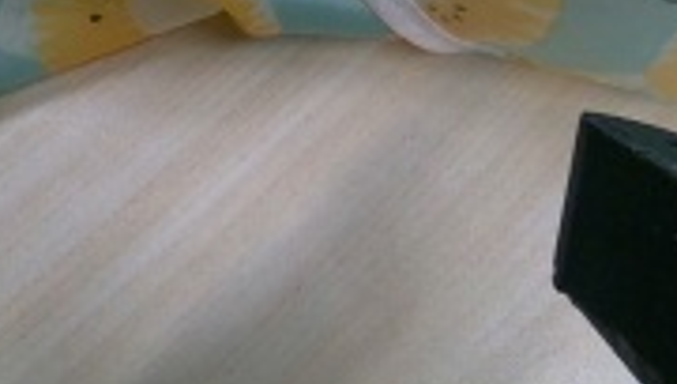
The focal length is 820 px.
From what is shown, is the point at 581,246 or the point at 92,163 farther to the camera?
the point at 92,163

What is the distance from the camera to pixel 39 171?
0.428 feet

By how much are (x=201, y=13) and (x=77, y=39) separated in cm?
2.1

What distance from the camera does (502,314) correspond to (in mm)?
143

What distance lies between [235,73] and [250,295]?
3.9 cm

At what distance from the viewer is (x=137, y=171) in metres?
0.13

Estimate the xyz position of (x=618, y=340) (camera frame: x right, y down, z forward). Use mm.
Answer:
(29, 16, 97)

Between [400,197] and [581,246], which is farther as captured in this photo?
[400,197]

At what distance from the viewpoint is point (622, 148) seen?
0.09 metres

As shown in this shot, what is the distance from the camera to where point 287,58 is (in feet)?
0.48

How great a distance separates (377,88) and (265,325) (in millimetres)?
46

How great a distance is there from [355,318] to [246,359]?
1.9 cm

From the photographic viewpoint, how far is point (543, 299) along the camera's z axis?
0.14 meters

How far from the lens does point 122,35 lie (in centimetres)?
13.2

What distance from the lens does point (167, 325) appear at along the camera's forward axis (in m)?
0.13

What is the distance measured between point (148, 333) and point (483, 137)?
2.64 inches

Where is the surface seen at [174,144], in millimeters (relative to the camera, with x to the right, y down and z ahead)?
(-28, -8, 137)

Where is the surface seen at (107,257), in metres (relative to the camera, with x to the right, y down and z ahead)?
(-0.037, 0.011, 0.130)

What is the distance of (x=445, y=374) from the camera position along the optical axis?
0.452 ft

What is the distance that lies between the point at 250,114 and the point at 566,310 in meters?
0.06
